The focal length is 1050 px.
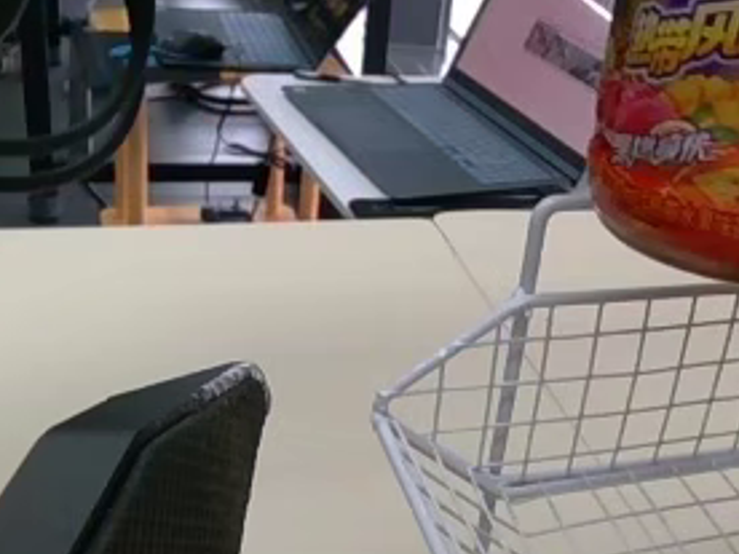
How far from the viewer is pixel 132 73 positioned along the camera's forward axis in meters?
0.32

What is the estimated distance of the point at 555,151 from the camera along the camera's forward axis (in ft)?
3.79

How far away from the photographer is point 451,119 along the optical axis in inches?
48.31

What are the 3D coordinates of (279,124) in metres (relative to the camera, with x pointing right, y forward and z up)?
(-0.093, 1.179, 0.166)

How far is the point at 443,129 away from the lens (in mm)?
1200

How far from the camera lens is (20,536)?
0.07 metres

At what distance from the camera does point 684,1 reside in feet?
0.56

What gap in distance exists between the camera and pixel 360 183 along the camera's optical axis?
1059 mm

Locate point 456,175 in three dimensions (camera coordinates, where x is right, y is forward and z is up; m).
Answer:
(0.093, 1.093, 0.105)

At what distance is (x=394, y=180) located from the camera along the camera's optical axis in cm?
107.1

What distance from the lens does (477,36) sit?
1301mm
